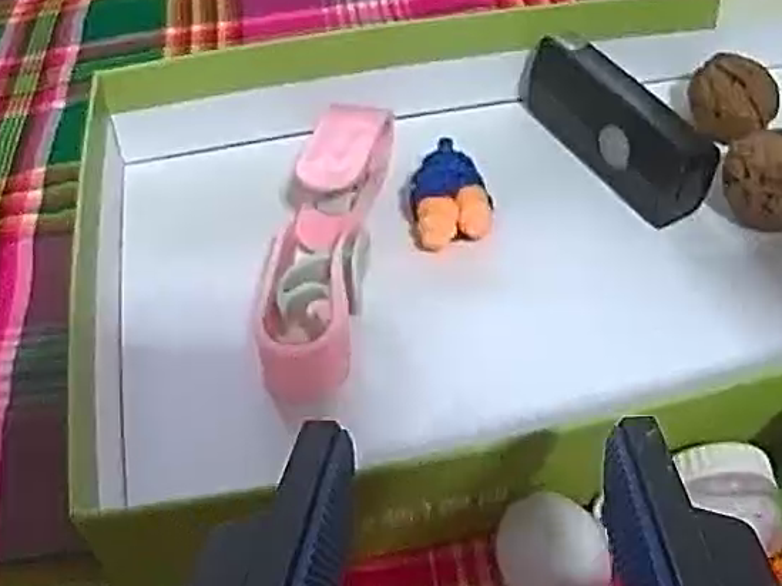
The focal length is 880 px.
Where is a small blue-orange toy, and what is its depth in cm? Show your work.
Location: (449, 200)
Opposite edges: (435, 149), (457, 237)
Size in pixels = √((457 − 435)² + (237 − 149)²) = 91 px
True size ≈ 2.5 cm
Distance = focal length × true size / size in pixels = 880 × 2.5 / 91 = 24.2 cm
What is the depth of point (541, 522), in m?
0.155
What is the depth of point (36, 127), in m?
0.275
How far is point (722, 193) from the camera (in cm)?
25.6
